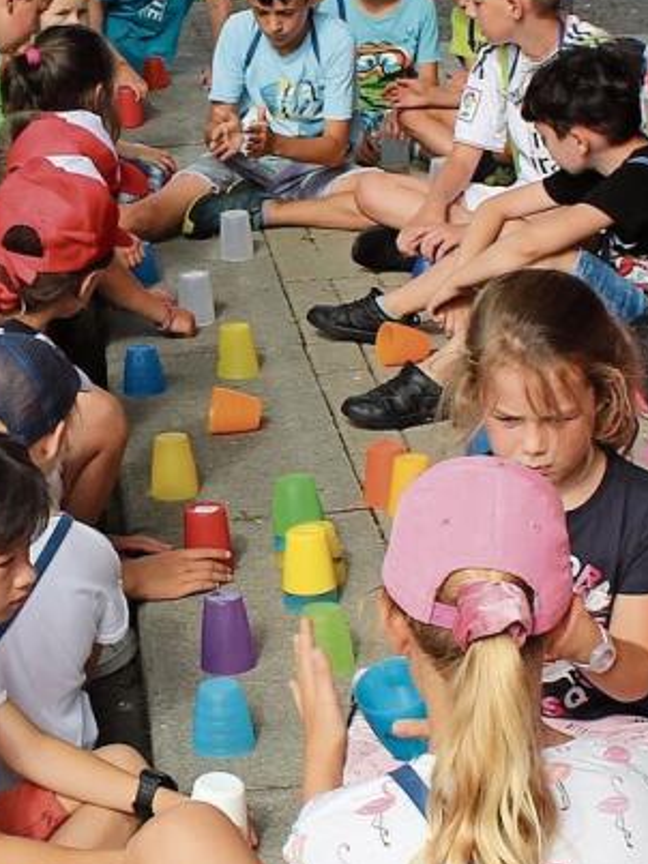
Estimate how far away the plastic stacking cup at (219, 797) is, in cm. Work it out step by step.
Endpoints: (191, 787), (251, 830)
Real size ≈ 13.3 cm
Size in pixels = √((251 − 191)² + (830 − 787)²) = 74 px
Focal length ≈ 2240 px
Depth = focal length × real size ÷ size in pixels = 2240 × 13.3 ÷ 74 = 402.6 cm
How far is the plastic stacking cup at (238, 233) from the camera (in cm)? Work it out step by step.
Endpoints: (236, 210), (236, 262)
Real size ≈ 18.6 cm
Size in pixels = 262 − 210 = 52 px
Depth = focal length × real size ÷ size in pixels = 2240 × 18.6 ÷ 52 = 801.2 cm
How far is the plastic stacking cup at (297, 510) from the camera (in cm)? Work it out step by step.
Endpoints: (282, 476), (282, 549)
Real size ≈ 18.1 cm
Size in pixels = 549 − 476 = 73 px
Depth = focal length × real size ÷ size in pixels = 2240 × 18.1 ÷ 73 = 555.4 cm
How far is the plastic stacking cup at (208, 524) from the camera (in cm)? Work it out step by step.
Endpoints: (208, 501), (208, 549)
Real size ≈ 11.8 cm
Size in pixels = 549 − 501 = 48 px
Depth = focal length × real size ÷ size in pixels = 2240 × 11.8 ÷ 48 = 550.7 cm
